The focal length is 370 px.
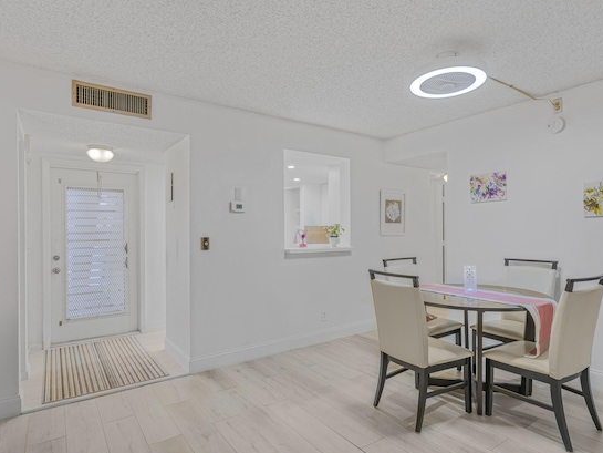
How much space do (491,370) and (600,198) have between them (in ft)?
5.41

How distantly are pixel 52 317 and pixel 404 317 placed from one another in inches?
155

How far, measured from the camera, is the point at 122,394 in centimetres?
287

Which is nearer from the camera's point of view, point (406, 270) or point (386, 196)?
point (406, 270)

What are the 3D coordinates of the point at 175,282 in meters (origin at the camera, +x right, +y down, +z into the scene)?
(-1.27, 0.57, 3.73)

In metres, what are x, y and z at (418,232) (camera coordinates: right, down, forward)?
(1.63, 0.08, 5.08)

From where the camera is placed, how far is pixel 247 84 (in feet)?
9.75

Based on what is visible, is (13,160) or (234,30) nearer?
(234,30)

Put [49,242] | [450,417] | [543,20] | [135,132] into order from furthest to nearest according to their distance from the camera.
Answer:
[49,242], [135,132], [450,417], [543,20]

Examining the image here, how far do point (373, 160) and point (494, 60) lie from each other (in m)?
2.16

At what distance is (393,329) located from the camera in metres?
2.42

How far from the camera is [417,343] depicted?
2257 millimetres

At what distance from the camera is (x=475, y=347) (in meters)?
2.74

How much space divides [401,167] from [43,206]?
14.0 feet

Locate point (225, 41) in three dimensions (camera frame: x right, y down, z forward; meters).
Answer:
(-0.47, -1.15, 2.31)

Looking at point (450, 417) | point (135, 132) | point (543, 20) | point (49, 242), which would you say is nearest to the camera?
point (543, 20)

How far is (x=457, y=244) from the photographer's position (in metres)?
3.87

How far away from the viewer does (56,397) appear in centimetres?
283

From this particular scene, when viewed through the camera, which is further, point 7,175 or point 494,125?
point 494,125

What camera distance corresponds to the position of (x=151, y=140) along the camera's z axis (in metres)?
3.43

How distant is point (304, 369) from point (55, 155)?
354 centimetres

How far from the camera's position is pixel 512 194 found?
343 cm

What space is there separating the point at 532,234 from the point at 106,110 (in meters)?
3.76
